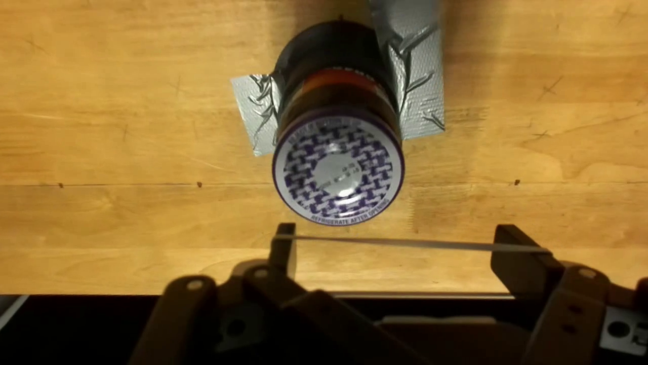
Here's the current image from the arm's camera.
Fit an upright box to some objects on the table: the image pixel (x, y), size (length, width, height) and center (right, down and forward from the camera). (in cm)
1. glass jam jar: [338, 158]; [7.9, 7.3, 13.8]; [0.8, -4.9, 23.4] cm

